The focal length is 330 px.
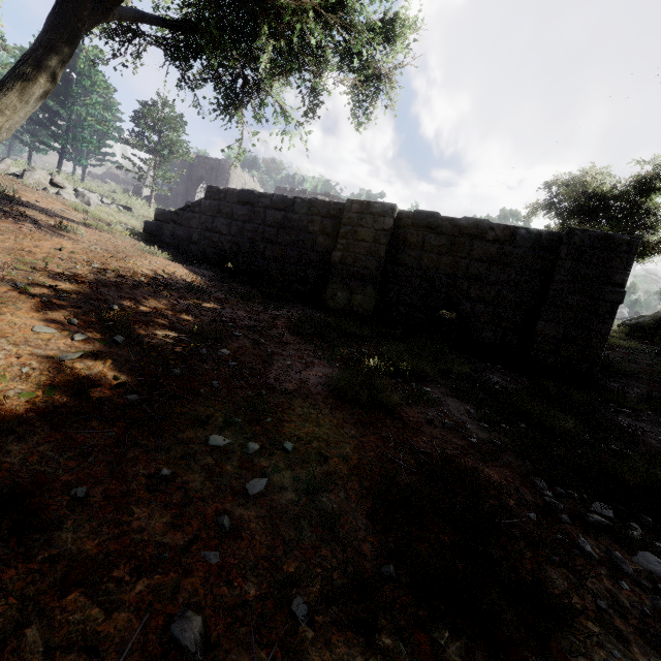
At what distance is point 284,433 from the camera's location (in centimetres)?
258

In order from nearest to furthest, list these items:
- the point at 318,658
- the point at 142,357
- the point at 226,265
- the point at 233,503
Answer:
the point at 318,658 < the point at 233,503 < the point at 142,357 < the point at 226,265

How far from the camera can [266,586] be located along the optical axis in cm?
143

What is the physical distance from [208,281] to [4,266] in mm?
4242

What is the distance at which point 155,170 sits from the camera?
21266 mm

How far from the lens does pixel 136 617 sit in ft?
3.86

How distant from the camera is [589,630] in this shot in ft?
5.50

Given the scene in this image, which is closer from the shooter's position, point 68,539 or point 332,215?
point 68,539

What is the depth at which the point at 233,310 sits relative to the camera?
19.5ft

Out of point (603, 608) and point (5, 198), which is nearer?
point (603, 608)

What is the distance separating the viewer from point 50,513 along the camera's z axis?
139 cm

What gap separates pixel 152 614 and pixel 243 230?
9.76 metres

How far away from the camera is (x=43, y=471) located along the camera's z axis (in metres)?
1.52

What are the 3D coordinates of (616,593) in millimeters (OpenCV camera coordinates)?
(1696, 1561, 1963)

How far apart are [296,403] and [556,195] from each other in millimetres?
25347

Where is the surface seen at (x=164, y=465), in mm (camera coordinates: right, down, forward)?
(-925, 752, 1845)

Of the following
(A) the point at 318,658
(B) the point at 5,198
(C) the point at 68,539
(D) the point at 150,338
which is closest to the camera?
(A) the point at 318,658

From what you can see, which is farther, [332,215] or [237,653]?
[332,215]

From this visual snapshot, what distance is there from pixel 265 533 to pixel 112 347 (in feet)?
7.21

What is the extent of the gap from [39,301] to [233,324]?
219cm

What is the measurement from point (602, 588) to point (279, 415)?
239 cm

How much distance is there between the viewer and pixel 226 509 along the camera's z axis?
68.2 inches

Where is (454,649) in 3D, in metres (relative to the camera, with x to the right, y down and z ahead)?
(0.53, 1.36, 1.41)
